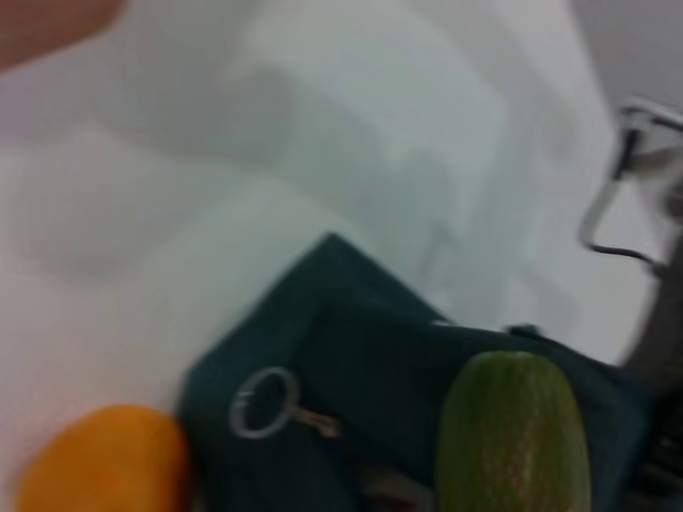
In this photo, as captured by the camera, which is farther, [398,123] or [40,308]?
[398,123]

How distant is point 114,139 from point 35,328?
0.349ft

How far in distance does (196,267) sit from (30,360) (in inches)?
3.95

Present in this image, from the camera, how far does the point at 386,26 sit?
49.0 cm

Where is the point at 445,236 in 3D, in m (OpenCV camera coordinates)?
(0.082, -0.019, 0.544)

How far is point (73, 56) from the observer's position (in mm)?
339

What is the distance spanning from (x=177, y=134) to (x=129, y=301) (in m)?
0.10

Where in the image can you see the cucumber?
[512,432]

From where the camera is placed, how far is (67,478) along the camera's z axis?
26.6 centimetres

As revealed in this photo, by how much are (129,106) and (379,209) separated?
0.20m

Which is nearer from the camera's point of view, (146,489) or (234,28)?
(146,489)

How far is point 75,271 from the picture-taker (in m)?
0.33

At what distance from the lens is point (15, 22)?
1.050 ft

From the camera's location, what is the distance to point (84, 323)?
0.33m

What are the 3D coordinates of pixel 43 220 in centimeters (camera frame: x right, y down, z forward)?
(-15.0, -1.9, 32.0)

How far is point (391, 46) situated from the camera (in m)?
0.49

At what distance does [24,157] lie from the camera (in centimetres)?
31.6
